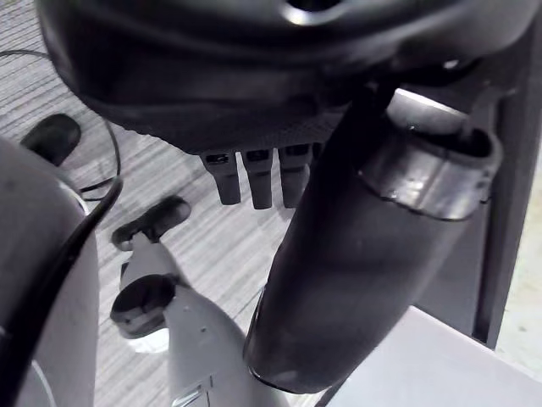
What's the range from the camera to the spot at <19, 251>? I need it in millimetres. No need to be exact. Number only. 132
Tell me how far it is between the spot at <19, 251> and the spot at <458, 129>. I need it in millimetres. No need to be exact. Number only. 193
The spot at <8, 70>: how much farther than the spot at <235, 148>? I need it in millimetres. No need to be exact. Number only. 364
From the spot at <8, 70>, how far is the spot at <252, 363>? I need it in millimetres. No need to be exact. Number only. 693
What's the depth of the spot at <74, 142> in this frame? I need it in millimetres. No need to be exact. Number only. 518
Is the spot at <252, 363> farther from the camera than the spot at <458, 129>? yes
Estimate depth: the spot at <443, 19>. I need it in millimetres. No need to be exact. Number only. 37
